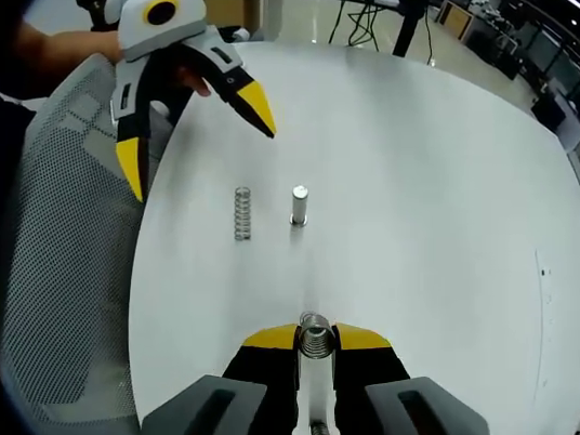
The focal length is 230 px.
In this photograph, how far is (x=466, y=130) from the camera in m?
0.295

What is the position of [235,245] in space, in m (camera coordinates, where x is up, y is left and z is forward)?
(-0.026, 0.052, 0.213)

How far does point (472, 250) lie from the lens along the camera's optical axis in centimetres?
20.9

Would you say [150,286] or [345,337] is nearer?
[345,337]

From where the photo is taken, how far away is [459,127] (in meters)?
0.296

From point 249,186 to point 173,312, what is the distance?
0.149 meters

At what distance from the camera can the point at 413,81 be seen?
1.118 feet

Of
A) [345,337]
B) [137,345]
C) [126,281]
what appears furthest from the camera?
[126,281]

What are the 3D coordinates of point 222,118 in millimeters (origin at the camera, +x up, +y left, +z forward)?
(134, 93, 283)

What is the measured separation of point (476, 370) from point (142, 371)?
0.364 metres

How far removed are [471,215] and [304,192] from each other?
0.228 metres

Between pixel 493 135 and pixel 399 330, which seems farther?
pixel 493 135

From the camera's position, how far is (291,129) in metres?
0.272

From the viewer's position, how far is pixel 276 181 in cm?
24.1

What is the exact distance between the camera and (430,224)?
222mm

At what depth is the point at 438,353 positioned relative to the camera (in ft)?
0.540

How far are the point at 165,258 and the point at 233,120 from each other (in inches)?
7.50

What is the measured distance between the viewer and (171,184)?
241 millimetres

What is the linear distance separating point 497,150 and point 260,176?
423 millimetres

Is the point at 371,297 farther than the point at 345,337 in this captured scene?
Yes

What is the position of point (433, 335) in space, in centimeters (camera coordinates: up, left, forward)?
(-11.8, -14.1, 17.3)

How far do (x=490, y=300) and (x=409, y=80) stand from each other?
1.312ft

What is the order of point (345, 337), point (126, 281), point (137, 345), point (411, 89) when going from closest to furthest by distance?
1. point (345, 337)
2. point (137, 345)
3. point (126, 281)
4. point (411, 89)
